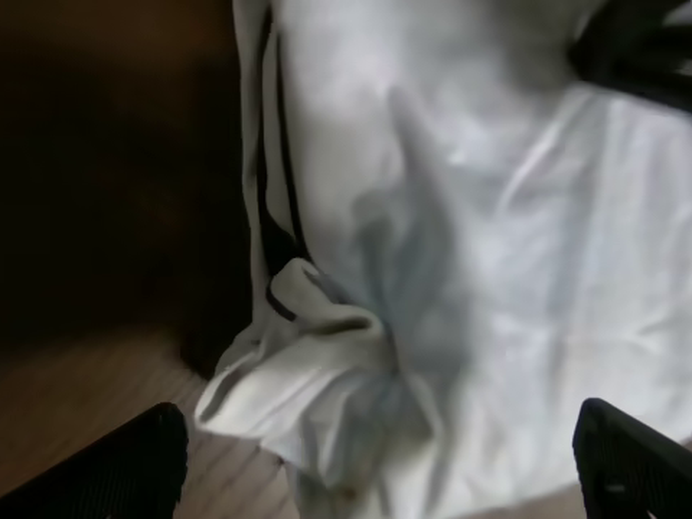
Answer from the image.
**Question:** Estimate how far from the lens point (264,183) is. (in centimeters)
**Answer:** ~14.8 cm

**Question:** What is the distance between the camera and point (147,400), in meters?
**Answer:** ~0.148 m

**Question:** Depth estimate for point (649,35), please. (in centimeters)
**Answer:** ~11.8 cm

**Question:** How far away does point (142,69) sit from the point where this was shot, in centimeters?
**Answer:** ~14.1 cm

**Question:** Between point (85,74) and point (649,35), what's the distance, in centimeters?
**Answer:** ~15.5 cm

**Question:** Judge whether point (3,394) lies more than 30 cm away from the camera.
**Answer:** no

